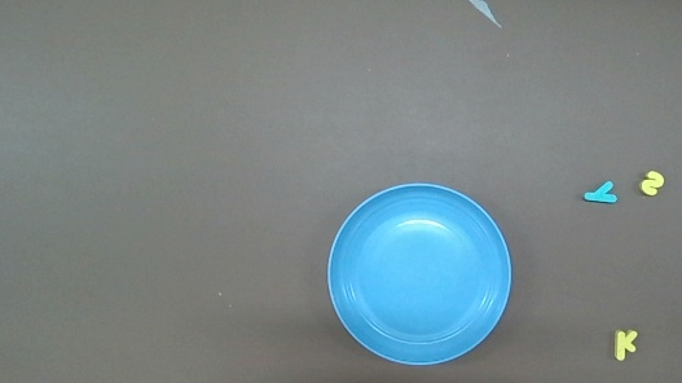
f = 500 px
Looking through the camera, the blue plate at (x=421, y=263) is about 55.7 centimeters away.
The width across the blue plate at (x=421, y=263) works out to 19.6 centimeters.
